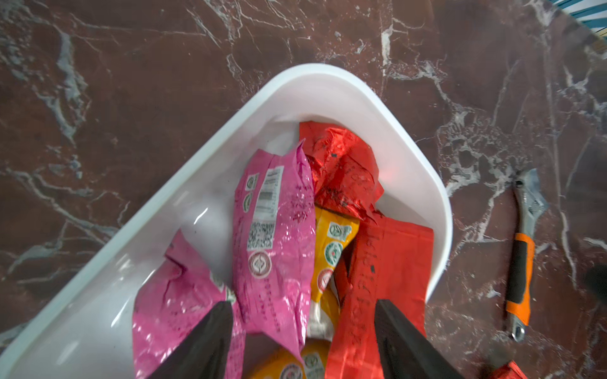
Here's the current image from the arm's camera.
Depth estimate for point (340, 235), please.
5.8 inches.
Determine the distance from point (285, 152) to point (193, 207).
3.2 inches.
the depth at point (193, 207)?
6.2 inches.
How far off is point (60, 229) from whoever took this picture?
5.4 inches.
